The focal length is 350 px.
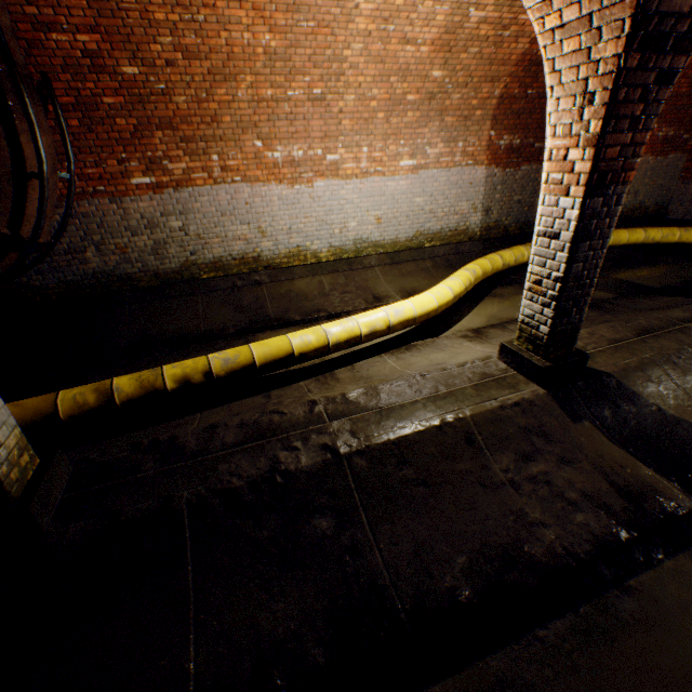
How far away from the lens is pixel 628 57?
91.6 inches

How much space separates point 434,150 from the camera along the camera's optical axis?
7.25m

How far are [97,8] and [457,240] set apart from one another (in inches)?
288

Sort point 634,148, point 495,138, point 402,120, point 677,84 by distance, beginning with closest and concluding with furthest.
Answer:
point 634,148, point 402,120, point 495,138, point 677,84

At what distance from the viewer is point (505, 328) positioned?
219 inches

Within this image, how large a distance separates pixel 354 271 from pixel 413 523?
5819 mm

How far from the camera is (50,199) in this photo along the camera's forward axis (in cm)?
476

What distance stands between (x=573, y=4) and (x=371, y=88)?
442cm

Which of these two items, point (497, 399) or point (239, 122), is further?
point (239, 122)

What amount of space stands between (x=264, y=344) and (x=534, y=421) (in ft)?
10.0

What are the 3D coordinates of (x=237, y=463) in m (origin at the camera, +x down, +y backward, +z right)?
(0.98, -2.90, -0.91)

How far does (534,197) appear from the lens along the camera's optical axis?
340 inches

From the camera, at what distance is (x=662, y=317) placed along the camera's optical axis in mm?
4863

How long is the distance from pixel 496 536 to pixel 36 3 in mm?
7351

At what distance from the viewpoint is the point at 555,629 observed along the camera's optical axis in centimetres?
218

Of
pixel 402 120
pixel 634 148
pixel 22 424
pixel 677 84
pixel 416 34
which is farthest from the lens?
pixel 677 84

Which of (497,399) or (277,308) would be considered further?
(277,308)

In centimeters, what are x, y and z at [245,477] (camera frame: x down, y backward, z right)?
(105, -277, -80)

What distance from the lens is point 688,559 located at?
251 centimetres

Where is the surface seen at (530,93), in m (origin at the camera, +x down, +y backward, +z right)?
(-5.22, -7.16, 3.82)

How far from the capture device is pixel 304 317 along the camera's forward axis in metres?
6.40

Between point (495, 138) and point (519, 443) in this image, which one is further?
point (495, 138)

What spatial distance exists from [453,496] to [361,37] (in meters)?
6.57
